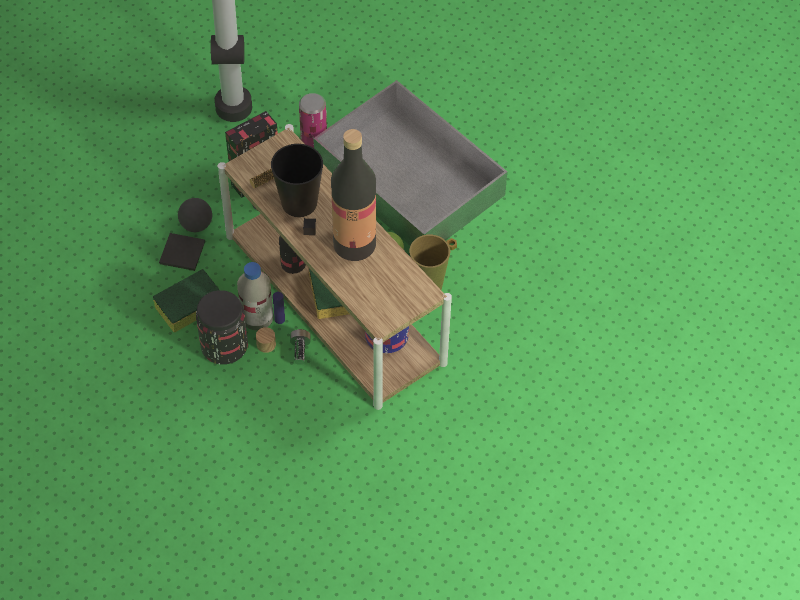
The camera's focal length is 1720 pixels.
Looking at this photo, what's the depth of the bottle located at (255, 297)?
(a) 11.53 meters
(b) 6.00 meters
(c) 3.12 meters
c
Find the depth of the cup located at (431, 256).
(a) 6.26 meters
(b) 3.24 meters
b
If I'm looking through this camera, how far away is the jar located at (221, 327)?
(a) 0.74 meters
(b) 3.07 meters
(c) 1.51 meters
(d) 6.24 meters
b
is the camera less than 2 meters away from the sponge located at (183, 299)
(a) Yes
(b) No
b
Find the distance between the bottle located at (255, 297) and the sponge located at (183, 299).
(a) 0.29 meters
(b) 0.16 meters
(c) 0.09 meters
(d) 0.51 meters
b
Estimate the camera's range to the point at (506, 337).
(a) 3.21 meters
(b) 1.58 meters
a
